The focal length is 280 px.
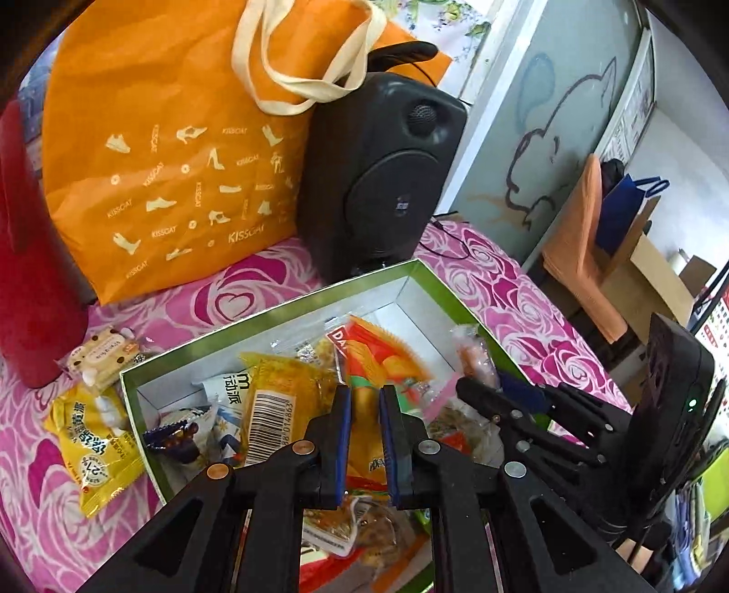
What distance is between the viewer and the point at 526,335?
0.374 meters

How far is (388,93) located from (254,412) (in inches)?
9.34

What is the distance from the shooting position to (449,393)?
0.229 m

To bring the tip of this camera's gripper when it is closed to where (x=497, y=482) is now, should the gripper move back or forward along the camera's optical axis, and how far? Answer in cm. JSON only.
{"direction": "back", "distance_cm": 6.7}

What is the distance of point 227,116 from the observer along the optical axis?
0.168 metres

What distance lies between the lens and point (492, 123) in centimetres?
39.2

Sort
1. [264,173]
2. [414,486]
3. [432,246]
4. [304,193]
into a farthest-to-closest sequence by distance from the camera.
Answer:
1. [432,246]
2. [304,193]
3. [264,173]
4. [414,486]

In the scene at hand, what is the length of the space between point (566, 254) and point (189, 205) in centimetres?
102.8

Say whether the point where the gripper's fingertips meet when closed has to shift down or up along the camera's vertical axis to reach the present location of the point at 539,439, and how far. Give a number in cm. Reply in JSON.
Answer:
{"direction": "down", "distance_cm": 2.7}

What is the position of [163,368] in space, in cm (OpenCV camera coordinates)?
(-13.5, 3.3, 15.0)

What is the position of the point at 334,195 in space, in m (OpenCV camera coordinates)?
(-0.029, -0.111, 0.233)

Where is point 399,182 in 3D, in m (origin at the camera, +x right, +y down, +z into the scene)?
(0.030, -0.123, 0.231)

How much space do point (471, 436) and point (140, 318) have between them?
317mm

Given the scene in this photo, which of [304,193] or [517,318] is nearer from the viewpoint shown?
[304,193]

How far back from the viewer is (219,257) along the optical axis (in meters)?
0.263

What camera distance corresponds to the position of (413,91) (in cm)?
16.8

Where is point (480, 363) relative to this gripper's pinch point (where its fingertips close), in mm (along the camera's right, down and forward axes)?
(78, -5, 49)

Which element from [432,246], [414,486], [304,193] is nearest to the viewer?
[414,486]

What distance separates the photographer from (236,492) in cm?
6.2

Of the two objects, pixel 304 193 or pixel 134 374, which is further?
pixel 304 193

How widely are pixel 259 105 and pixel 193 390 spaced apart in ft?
0.785

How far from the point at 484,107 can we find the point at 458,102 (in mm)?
231

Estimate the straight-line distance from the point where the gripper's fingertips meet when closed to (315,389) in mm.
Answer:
48

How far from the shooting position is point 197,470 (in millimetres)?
144

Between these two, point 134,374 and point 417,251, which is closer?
point 134,374

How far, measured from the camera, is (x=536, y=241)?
1.062 meters

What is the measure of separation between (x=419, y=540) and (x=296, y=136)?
1.228 ft
